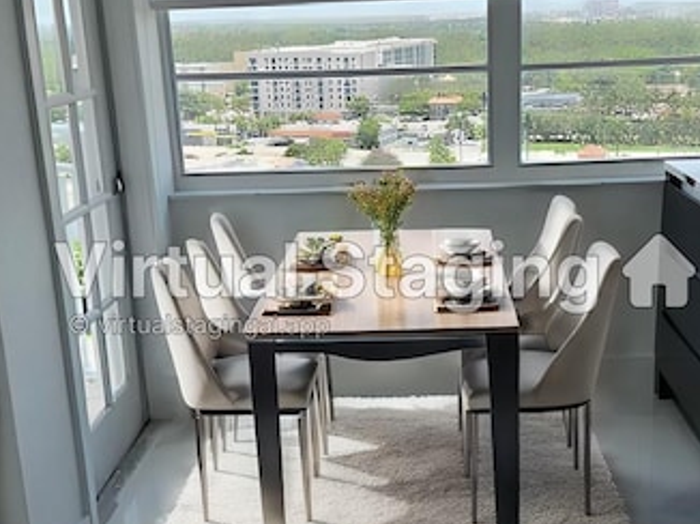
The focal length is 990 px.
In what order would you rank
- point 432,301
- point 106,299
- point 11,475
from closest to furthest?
point 11,475 → point 432,301 → point 106,299

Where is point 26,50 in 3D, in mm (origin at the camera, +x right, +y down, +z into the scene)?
(-910, -596, 2852)

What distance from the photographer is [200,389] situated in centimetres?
344

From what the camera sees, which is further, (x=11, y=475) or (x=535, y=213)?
(x=535, y=213)

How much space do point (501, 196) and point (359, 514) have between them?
1724mm

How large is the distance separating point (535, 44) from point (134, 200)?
6.28 ft

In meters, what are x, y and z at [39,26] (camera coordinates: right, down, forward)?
(-1.05, -0.79, 3.42)

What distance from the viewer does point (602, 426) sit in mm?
4134

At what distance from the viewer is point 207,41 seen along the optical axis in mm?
4551

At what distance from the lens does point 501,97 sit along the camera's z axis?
14.8 ft

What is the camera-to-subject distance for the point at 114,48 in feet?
13.5

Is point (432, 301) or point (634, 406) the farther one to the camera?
point (634, 406)

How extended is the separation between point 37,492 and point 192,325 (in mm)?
816

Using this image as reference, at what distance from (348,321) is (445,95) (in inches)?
68.3

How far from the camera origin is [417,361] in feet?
15.4

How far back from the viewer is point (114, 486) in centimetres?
388

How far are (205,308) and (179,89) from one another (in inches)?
46.3

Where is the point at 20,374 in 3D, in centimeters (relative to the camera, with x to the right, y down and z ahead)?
(-91, 31, 277)

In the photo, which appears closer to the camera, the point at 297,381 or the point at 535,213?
the point at 297,381

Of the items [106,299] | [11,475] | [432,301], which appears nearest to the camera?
[11,475]

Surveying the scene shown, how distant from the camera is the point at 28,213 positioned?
2861 millimetres

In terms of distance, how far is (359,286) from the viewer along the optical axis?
359 cm

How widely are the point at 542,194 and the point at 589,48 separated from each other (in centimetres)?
69
